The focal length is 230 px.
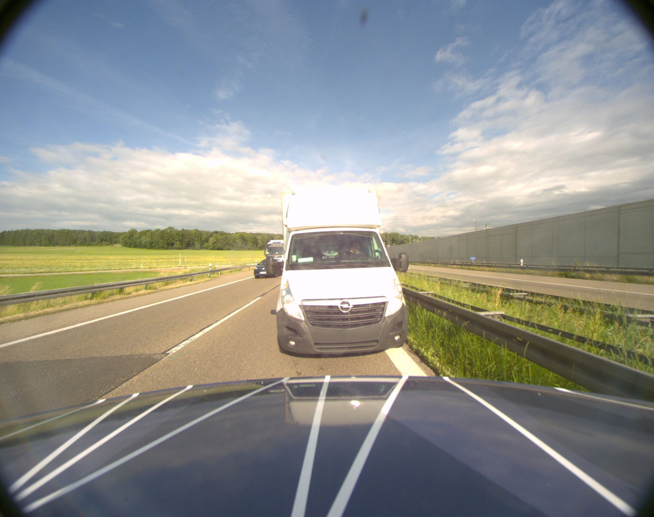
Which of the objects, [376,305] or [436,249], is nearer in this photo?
[376,305]

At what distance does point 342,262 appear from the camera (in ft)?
16.8

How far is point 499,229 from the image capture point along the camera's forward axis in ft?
106

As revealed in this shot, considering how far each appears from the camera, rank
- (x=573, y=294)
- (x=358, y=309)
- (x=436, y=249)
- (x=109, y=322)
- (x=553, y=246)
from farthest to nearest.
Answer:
1. (x=436, y=249)
2. (x=553, y=246)
3. (x=573, y=294)
4. (x=109, y=322)
5. (x=358, y=309)

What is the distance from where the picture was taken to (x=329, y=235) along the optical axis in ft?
14.2

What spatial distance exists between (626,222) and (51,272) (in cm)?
8783

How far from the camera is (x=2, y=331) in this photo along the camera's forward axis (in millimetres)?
6270

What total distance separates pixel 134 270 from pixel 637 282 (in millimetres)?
67486

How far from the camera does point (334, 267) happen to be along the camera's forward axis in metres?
3.89

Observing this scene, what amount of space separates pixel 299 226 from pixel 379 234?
1583 millimetres

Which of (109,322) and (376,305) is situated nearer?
(376,305)

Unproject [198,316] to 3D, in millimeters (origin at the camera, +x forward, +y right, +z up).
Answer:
(7123, -4018, -1708)

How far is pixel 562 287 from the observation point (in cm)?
1228

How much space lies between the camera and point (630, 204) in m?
18.4

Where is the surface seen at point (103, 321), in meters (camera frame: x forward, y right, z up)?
(7.08, -6.94, -1.86)

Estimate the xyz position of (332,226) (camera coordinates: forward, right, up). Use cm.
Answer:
(423, 7, 63)

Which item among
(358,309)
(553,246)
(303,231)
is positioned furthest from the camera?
(553,246)

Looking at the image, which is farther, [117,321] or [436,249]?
[436,249]

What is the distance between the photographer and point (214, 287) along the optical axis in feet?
48.4

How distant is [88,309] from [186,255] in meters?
58.4

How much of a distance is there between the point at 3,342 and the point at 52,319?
267cm

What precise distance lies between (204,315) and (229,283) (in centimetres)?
1047

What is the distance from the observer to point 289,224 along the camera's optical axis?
173 inches
